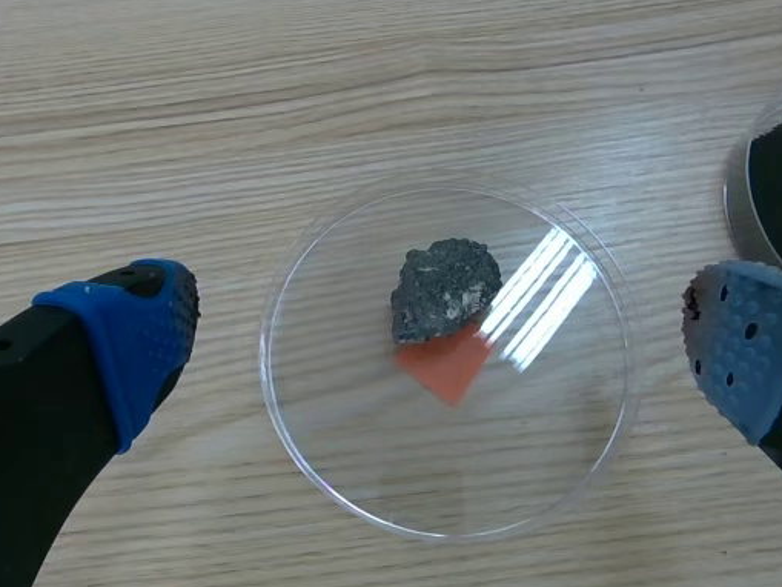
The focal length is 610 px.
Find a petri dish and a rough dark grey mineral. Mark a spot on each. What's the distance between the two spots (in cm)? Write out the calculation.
Petri dish: pixel (486, 467), depth ≈ 14.8 cm
Rough dark grey mineral: pixel (449, 280), depth ≈ 15.6 cm
Gap across the image ≈ 4.7 cm
Depth gap = 15.6 - 14.8 = 0.8 cm
Distance = √(gap across the image² + depth gap²) = √(4.7² + 0.8²) = 4.8 cm
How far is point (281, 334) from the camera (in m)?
0.162
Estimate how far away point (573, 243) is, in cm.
16.9
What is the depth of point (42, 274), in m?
0.170
